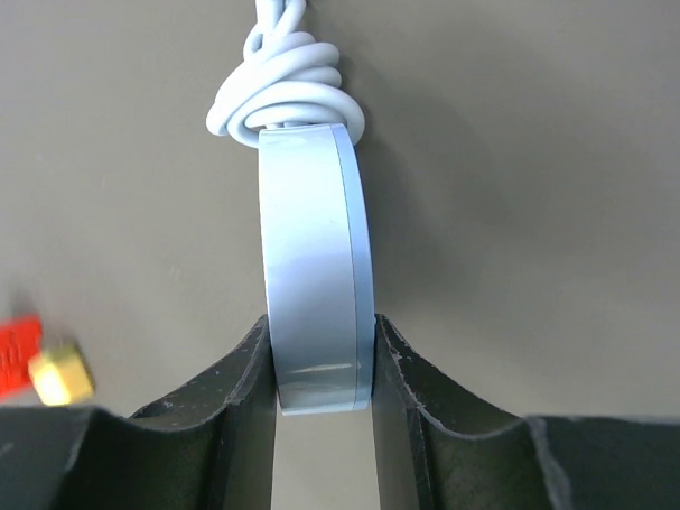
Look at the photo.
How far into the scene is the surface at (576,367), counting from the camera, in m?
0.165 m.
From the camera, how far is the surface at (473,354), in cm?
Maybe 18.5 cm.
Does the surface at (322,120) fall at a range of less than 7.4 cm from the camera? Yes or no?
No
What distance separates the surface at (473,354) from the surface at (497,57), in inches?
I get 4.6 in.
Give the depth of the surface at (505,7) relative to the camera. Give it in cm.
Depth: 15.5 cm.
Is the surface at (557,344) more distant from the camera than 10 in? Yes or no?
No
